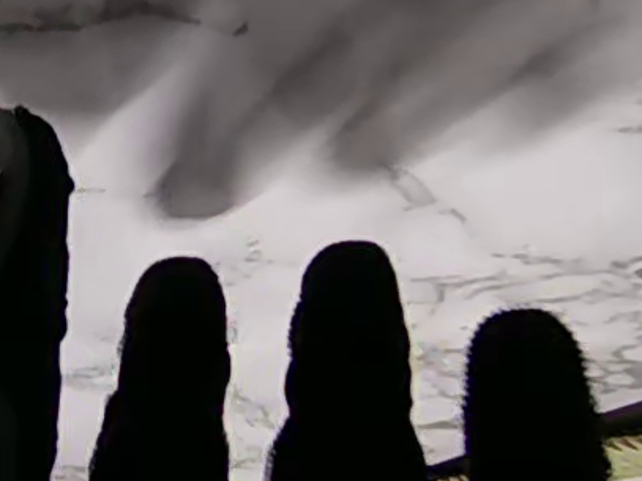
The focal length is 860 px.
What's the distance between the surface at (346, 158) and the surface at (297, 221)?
2.2 centimeters
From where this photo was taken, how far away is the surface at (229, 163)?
15.9 centimeters
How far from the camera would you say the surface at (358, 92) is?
14.8 centimeters
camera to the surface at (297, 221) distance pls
18.0 centimeters
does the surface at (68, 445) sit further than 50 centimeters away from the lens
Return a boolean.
False
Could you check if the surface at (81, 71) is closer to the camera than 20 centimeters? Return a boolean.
True
